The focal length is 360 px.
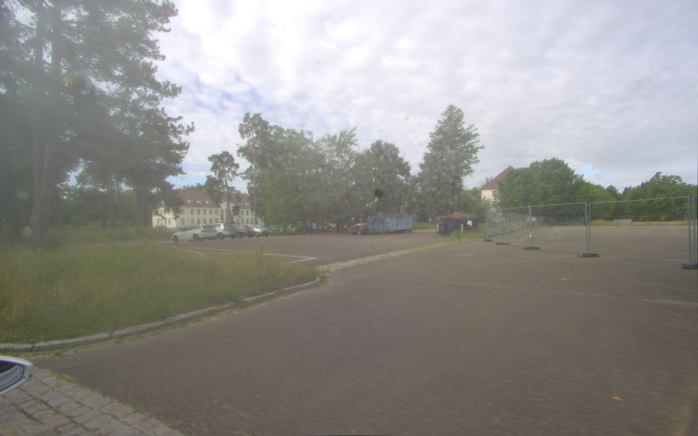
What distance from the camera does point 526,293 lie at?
728 centimetres

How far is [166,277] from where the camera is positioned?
25.2ft

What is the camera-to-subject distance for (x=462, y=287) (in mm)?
8023

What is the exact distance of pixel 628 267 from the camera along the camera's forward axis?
10.7 metres

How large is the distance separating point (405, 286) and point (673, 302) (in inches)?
196

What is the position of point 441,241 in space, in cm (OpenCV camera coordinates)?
(661, 116, 2565)

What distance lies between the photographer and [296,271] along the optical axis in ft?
31.0

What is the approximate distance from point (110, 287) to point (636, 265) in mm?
14116

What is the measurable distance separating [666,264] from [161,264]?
14490 mm

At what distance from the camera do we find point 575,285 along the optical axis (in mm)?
8259

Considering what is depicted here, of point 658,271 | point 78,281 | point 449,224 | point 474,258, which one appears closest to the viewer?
point 78,281

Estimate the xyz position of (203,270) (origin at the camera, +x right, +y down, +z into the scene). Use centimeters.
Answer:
(-341, 102, 836)

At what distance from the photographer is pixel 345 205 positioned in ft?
115

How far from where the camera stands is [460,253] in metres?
16.3

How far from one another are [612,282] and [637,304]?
87.6 inches

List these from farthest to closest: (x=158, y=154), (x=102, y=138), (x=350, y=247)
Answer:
(x=102, y=138), (x=158, y=154), (x=350, y=247)

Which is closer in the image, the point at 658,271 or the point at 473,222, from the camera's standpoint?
the point at 658,271

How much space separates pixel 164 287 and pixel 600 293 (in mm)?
8596

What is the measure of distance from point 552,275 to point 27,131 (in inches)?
1139

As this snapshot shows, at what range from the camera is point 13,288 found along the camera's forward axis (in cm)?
626

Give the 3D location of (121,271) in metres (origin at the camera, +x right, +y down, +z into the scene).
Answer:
(-5.04, 1.01, 7.89)

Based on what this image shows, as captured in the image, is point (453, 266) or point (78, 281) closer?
point (78, 281)
